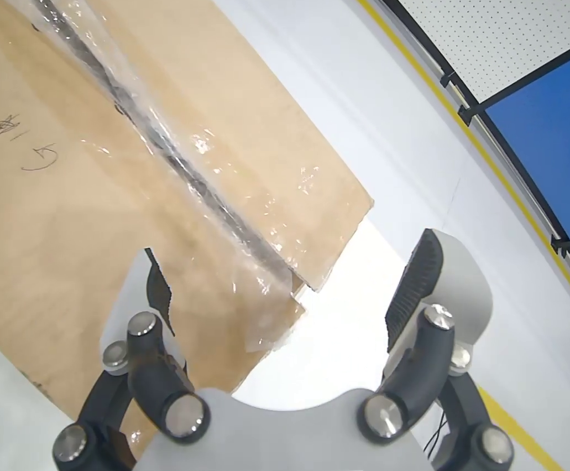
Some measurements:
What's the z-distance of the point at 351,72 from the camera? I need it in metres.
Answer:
1.43
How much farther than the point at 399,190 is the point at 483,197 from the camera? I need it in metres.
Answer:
0.36
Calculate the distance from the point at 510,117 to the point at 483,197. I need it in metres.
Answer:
0.64
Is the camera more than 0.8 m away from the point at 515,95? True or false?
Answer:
true
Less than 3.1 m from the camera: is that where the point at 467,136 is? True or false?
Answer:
true
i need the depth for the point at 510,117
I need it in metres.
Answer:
1.74
